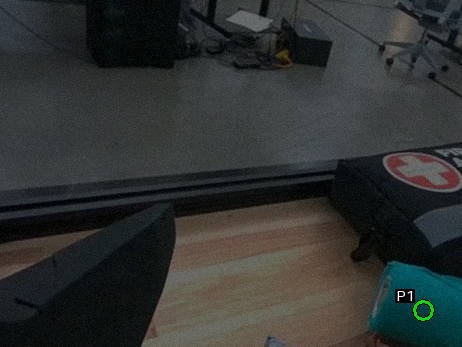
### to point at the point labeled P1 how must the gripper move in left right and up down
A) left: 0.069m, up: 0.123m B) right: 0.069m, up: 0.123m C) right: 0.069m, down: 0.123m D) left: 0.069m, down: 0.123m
C

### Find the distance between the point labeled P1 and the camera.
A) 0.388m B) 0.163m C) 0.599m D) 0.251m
D

